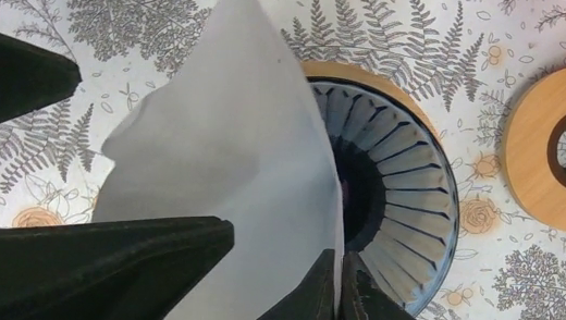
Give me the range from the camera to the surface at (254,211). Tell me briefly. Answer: Depth: 15.5 cm.
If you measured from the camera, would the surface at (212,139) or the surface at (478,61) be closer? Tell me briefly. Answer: It looks like the surface at (212,139) is nearer.
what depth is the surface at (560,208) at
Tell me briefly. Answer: It's 31.3 cm away.
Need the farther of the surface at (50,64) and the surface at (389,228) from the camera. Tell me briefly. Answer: My answer is the surface at (389,228).
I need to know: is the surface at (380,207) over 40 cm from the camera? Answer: no
